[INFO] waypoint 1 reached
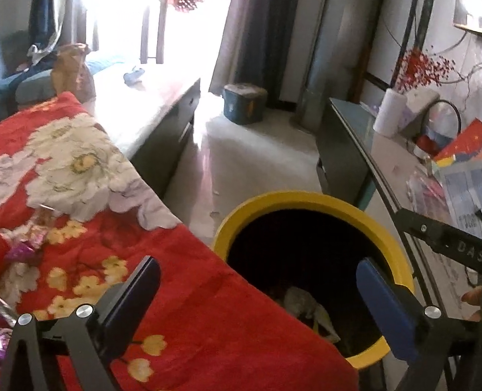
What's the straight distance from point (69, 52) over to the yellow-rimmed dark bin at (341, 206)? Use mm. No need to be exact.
1063 mm
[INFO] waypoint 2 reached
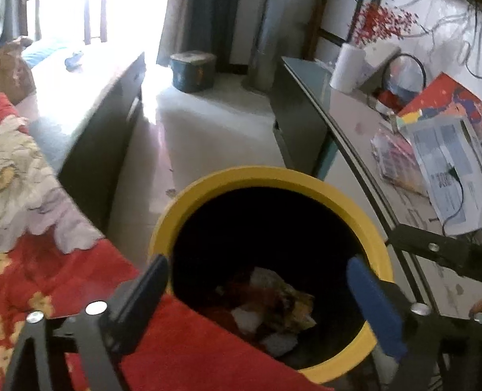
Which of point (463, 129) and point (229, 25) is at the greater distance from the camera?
Point (229, 25)
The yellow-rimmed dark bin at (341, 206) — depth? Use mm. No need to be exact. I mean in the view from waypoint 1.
364 mm
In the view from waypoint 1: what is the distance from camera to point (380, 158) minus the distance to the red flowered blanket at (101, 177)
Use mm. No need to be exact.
449 mm
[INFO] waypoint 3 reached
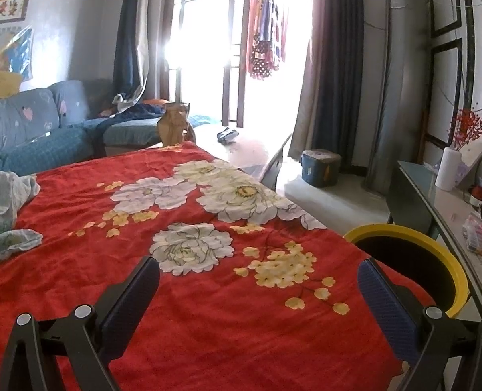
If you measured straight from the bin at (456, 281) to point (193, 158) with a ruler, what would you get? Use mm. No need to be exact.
657 mm
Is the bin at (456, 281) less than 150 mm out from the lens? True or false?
False
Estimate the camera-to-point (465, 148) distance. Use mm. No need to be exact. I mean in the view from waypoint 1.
562 mm
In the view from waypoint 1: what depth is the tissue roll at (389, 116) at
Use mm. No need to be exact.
822 mm
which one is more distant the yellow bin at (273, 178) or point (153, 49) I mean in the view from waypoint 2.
Point (153, 49)
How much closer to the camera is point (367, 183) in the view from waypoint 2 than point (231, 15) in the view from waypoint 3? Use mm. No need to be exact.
1554 mm
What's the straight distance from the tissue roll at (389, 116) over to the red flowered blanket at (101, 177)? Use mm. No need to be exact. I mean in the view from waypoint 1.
992 mm
